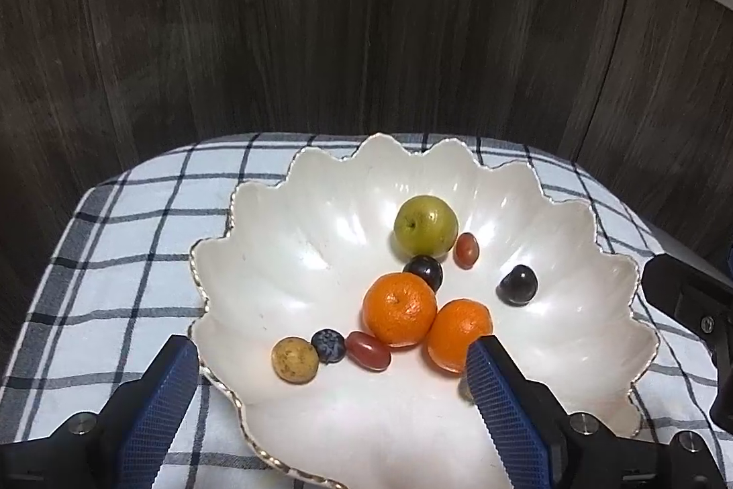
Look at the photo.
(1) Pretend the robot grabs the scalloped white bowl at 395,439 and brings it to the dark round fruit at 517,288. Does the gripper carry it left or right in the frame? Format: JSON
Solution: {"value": "right"}
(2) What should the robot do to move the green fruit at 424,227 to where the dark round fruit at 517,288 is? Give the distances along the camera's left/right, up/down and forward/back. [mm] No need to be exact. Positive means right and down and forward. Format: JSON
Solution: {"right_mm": 69, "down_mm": 44, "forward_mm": -12}
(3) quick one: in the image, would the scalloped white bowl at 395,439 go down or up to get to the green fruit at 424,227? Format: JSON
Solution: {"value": "up"}
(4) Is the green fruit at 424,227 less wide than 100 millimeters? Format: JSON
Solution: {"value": true}
